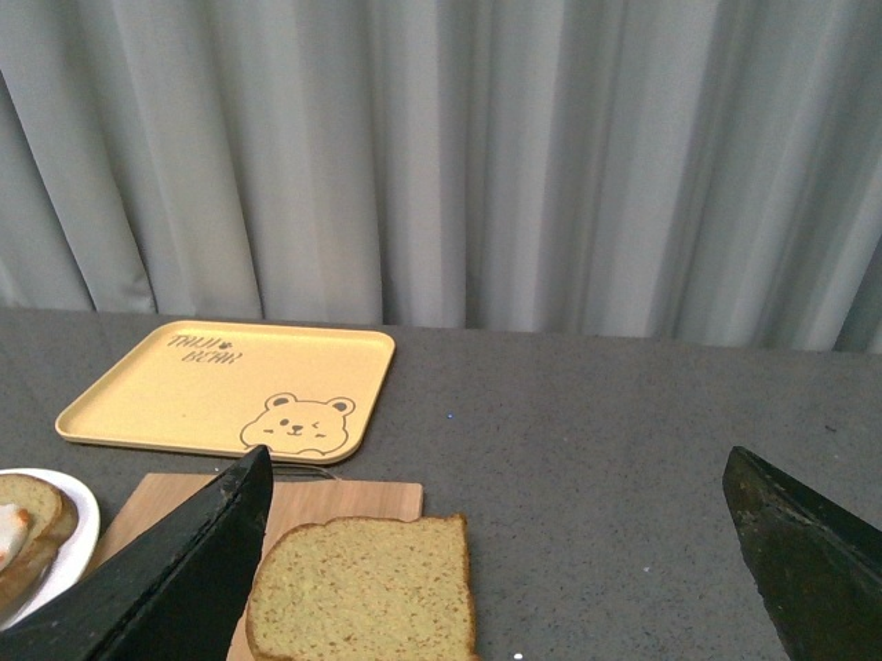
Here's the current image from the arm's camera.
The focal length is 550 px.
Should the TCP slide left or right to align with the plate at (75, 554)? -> left
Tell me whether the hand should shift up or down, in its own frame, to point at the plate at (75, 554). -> down
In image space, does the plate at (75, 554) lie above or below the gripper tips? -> below
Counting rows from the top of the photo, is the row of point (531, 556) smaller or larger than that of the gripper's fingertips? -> larger
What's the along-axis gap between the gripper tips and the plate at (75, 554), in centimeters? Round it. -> 18
